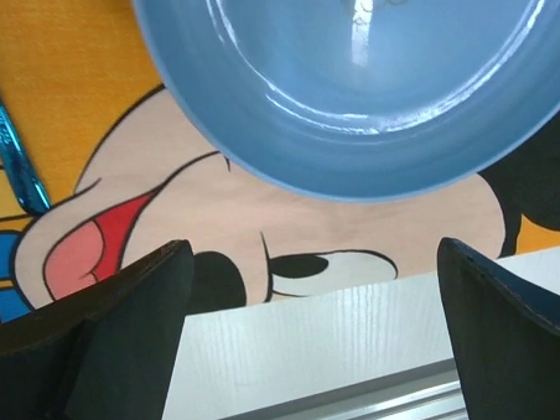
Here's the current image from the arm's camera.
Along the viewing direction, how far away is the plate at (362, 42)? Roughly is fine. Reply in plain English.
It's roughly 202 mm from the lens.
Which way is the plate at (362, 42) from the fingertips, left or right, and how far? Roughly is fine. Reply in plain English.
From here, 20 mm right.
Sideways distance, fingertips to the blue fork at (24, 180)? Roughly is fine. Reply in plain English.
My estimate is 119 mm left.
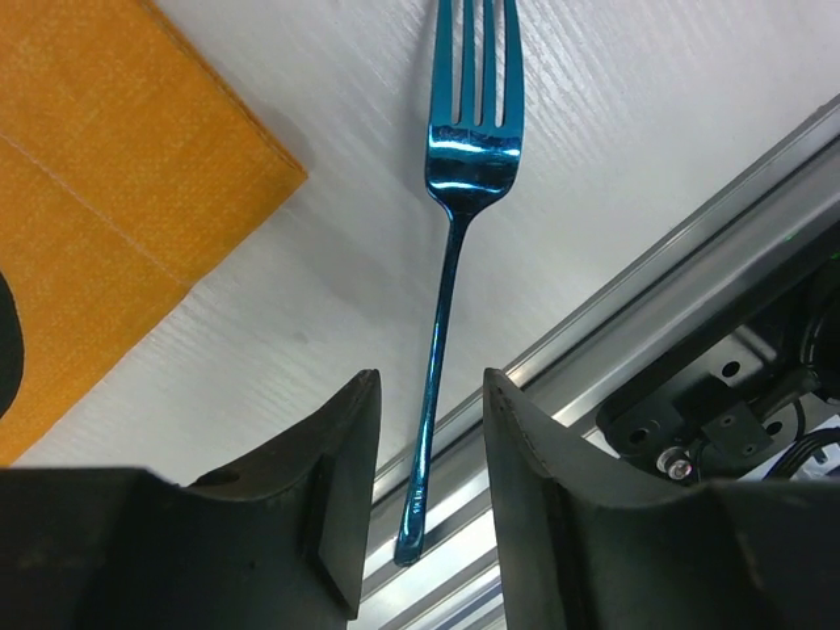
Along the viewing direction, how far away is the blue fork at (470, 156)? Roughly is fine. Reply in plain English.
It's roughly 127 mm from the lens.
Which way is the blue fork at (470, 156) from the fingertips, left or right, and how far? Roughly is fine. Reply in plain English.
From here, 10 mm right.
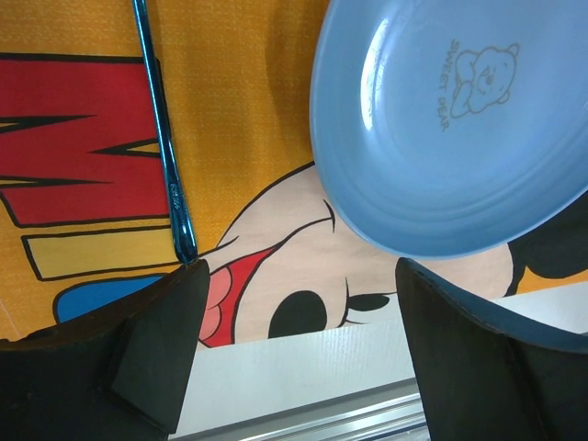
Along the viewing direction, how far away is the plate at (450, 118)? Roughly is fine. Reply in plain English.
It's roughly 189 mm from the lens.
Which way is the plate at (450, 118) from the fingertips, left or right, and how far? Roughly is fine. Reply in plain English.
From here, 78 mm right.
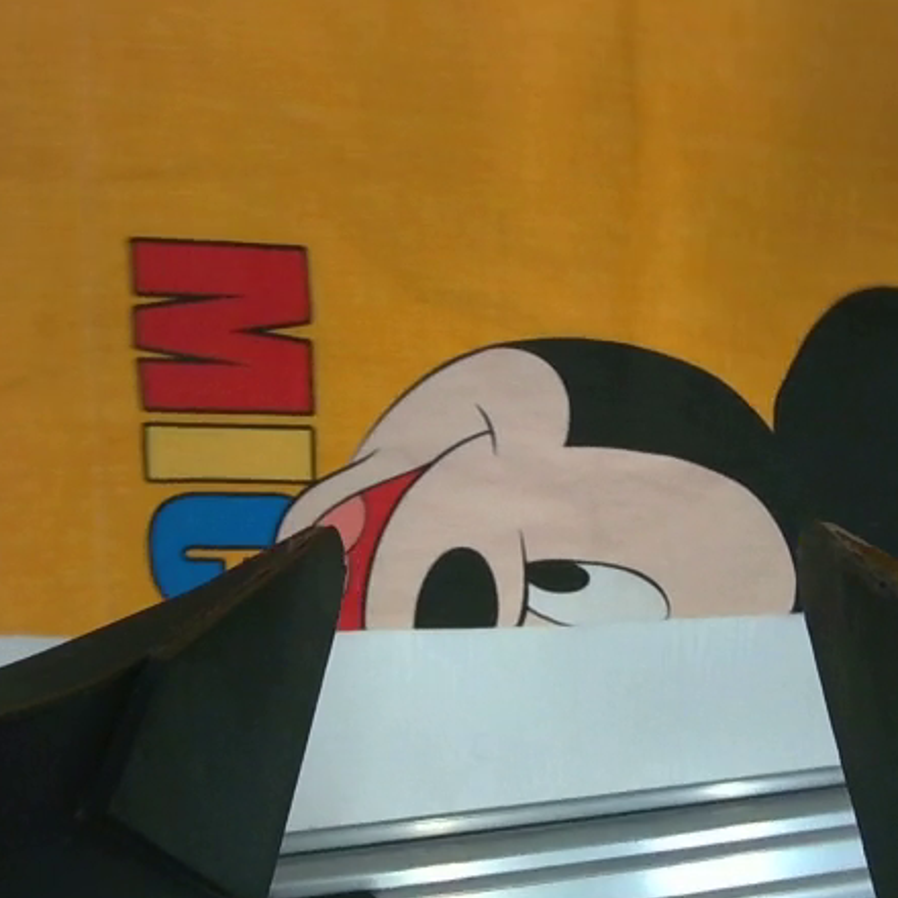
Along the viewing direction, how far away is the black ear at (890, 392)? Roughly is fine. Reply in plain English.
It's roughly 414 mm from the lens.
Which way is the black ear at (890, 392) from the fingertips, left or right, and how far? Roughly is fine. Reply in plain English.
From here, 167 mm right.
